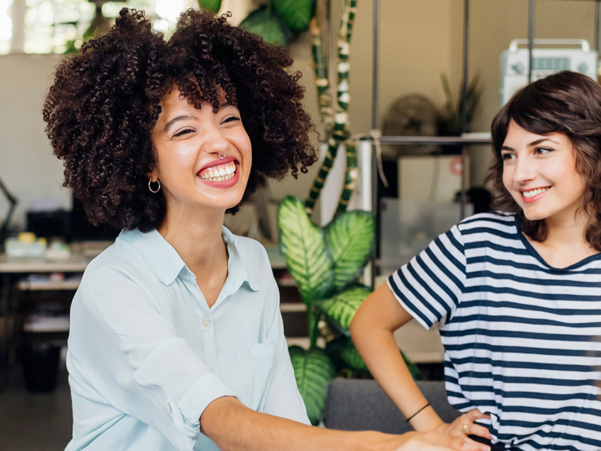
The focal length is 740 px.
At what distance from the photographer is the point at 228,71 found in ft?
4.24

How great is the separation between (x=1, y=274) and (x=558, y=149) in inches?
185

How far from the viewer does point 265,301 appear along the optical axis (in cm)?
127

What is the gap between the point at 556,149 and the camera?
1345mm

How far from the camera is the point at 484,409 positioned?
1405mm

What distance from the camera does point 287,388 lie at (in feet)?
4.13

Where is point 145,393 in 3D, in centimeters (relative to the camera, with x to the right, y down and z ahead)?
(-21, 22, 98)

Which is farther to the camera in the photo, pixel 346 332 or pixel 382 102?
pixel 382 102

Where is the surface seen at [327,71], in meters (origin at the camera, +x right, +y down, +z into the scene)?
(0.10, -0.59, 2.87)

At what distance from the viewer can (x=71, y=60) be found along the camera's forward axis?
1271 mm

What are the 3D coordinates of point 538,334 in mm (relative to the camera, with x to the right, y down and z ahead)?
(425, 195, 1340)

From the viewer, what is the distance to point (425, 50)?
716cm

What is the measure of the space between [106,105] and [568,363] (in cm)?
91

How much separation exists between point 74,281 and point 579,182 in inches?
174

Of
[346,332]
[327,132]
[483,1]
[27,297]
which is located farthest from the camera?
[483,1]

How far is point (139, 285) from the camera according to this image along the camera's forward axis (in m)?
1.04

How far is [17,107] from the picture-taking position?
6.56 meters

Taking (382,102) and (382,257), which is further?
(382,102)

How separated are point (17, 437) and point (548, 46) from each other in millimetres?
4280

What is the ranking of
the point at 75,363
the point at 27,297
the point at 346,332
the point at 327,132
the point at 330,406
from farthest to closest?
the point at 27,297, the point at 327,132, the point at 346,332, the point at 330,406, the point at 75,363

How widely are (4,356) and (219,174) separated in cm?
440

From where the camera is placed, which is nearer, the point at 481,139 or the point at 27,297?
the point at 481,139

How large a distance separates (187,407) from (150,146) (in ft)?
1.52
